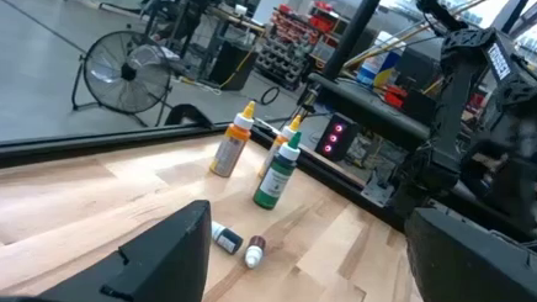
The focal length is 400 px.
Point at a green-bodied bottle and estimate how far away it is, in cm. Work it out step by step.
Position in the image: (280, 170)
Edge pixels: (261, 206), (300, 133)
Size in the image = sqrt((300 - 261)^2 + (206 - 133)^2) = 83 px
Physical size ≈ 12.2 cm
Distance from the camera = focal length * physical size / size in the image = 400 * 12.2 / 83 = 58.8 cm
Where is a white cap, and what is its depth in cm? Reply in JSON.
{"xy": [253, 258], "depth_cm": 42.9}
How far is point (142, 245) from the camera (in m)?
0.074
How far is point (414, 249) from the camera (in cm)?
10.1
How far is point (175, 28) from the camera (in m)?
3.644
